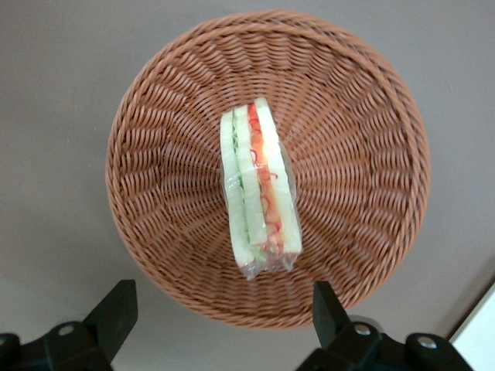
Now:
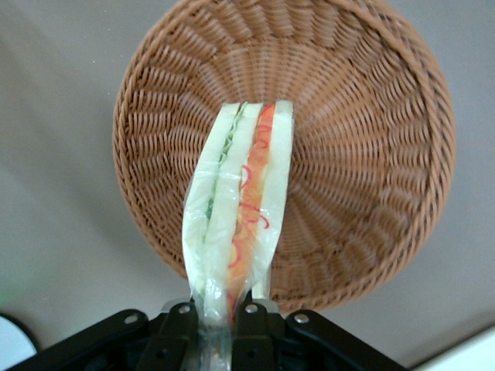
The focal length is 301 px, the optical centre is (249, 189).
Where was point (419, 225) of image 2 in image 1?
[416, 195]
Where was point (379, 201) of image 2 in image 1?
[372, 188]
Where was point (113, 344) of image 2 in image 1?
on the gripper
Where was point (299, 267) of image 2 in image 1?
[321, 272]
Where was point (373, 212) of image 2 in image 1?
[370, 200]
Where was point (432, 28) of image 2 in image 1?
[366, 32]
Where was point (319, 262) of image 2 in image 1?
[337, 261]
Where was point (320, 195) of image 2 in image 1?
[319, 199]
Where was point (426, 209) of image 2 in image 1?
[417, 181]
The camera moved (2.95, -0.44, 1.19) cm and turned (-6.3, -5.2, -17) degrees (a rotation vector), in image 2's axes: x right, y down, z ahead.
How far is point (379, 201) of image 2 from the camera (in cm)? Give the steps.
Same point in image 1: (372, 188)
Lens distortion: small
Corrected for the turn = (372, 188) rotated by (6.3, 5.2, 17) degrees = (404, 196)
Parallax in x = 404 − 379 = 25 px
Pixels from centre = 404 − 249 = 155 px
Depth = (focal length × move right − pixels from centre × move ahead) ÷ parallax = (301 × 2.95 − 155 × 1.19) ÷ 25 = (887.95 − 184.45) ÷ 25 = 703.5 ÷ 25 = 28.1 cm
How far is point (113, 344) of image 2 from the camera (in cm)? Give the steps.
Same point in image 1: it moves with the camera, so can't triangulate
Depth by eye ≈ 9.8 cm
